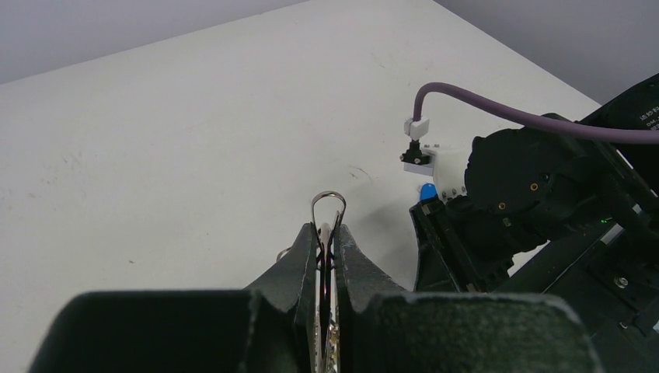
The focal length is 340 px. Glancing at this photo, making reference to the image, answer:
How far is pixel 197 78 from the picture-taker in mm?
600

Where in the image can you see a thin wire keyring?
(327, 203)

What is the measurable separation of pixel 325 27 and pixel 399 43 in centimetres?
16.1

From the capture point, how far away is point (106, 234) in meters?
0.415

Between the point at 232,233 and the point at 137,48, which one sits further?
the point at 137,48

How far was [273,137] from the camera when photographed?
0.525 meters

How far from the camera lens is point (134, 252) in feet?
1.325

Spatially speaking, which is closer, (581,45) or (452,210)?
(452,210)

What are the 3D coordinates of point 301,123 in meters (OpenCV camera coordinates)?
(-0.052, -0.108, 0.549)

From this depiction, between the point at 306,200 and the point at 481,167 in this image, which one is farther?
the point at 306,200

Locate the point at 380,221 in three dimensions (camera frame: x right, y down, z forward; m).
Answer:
(0.063, 0.043, 0.451)

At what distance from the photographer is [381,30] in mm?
726

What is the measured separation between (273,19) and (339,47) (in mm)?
169

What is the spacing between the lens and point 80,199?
0.442 meters

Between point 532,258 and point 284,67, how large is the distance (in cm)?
51.2

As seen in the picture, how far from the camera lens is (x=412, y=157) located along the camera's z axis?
344 millimetres

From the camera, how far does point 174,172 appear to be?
47.6 centimetres

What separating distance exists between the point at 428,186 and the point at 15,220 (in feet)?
1.774
